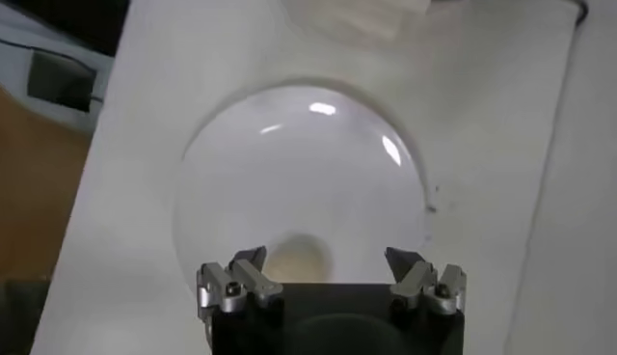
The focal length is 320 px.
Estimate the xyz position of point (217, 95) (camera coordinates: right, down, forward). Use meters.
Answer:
(-0.121, -0.107, 0.402)

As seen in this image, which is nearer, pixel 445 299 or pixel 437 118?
pixel 445 299

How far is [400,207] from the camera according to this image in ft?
1.311

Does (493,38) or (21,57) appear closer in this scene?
(493,38)

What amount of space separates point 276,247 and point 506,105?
1.207 ft

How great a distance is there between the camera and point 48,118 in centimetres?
88.1

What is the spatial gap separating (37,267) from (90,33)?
2.891 feet

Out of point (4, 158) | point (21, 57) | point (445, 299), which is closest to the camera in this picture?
point (445, 299)

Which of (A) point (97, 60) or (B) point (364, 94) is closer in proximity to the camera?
(B) point (364, 94)

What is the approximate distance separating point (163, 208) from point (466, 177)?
39.9 centimetres

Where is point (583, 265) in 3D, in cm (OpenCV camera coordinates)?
(30.5, 9.7, 35.1)

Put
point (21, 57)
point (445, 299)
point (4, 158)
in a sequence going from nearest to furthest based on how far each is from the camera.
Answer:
point (445, 299), point (21, 57), point (4, 158)

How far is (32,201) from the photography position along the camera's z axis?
1125mm

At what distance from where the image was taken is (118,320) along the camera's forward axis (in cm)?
38.7

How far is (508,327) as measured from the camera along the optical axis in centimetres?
42.8

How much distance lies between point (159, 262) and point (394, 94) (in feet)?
1.222

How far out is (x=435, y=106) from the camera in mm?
425

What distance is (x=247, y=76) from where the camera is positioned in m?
0.405

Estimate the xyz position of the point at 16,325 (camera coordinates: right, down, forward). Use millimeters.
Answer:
(-1034, 513, 1102)

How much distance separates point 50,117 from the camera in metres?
0.877

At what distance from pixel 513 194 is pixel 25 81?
1161 mm

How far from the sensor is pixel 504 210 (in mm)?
431

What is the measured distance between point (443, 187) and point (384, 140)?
0.110 metres
